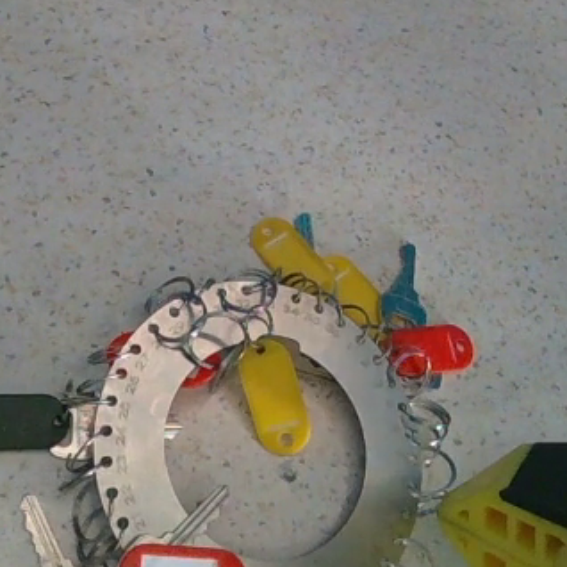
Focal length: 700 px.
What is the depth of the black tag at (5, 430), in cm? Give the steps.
Real size ≈ 2.2 cm
Opposite edges: (5, 394), (5, 451)
Size in the image = 451 - 394 = 57 px
Distance from the camera = focal length × real size / size in the image = 700 × 2.2 / 57 = 27.0 cm
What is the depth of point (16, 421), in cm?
27.0
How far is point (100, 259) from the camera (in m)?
0.310
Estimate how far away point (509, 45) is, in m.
0.424
